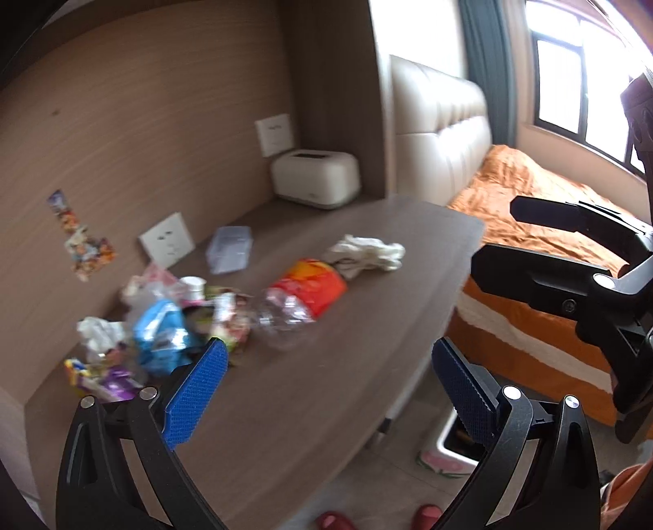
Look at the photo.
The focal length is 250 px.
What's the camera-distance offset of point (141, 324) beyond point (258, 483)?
Point (141, 324) is farther by 4.5cm.
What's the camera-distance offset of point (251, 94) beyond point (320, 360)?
Point (251, 94) is farther by 14.9cm.
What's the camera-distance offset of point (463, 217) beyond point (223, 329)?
Point (463, 217) is farther by 18.6cm.
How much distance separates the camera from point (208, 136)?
37.4cm, roughly.
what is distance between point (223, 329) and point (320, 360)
About 10.2cm, straight-line.
